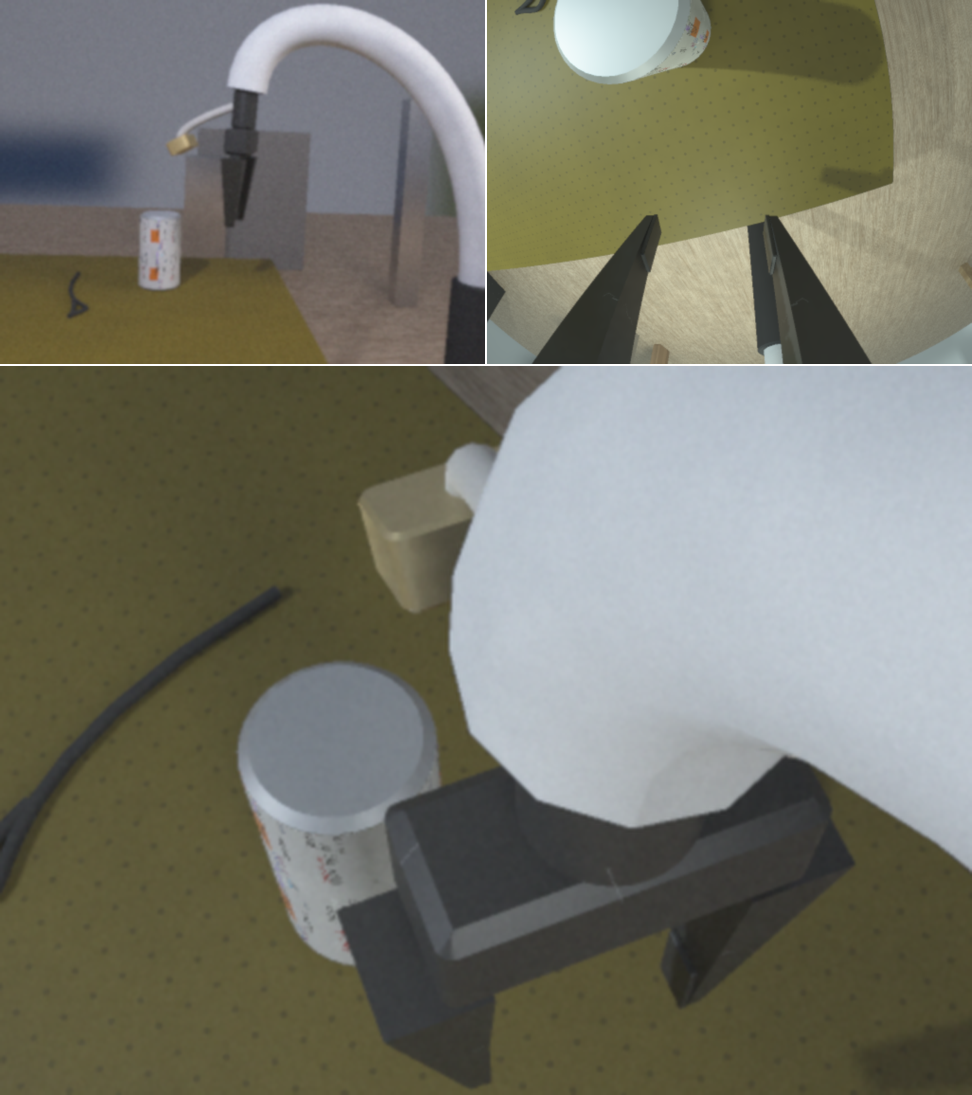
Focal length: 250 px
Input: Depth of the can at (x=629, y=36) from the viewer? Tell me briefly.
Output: Depth: 82mm.
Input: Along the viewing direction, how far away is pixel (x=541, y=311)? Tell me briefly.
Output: Roughly 1654mm.
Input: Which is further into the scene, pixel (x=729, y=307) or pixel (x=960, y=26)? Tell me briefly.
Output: Looks like pixel (x=729, y=307).
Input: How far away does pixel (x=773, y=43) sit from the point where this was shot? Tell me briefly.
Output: Pixel (x=773, y=43) sits about 188mm away.
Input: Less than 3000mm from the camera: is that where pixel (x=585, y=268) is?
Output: yes
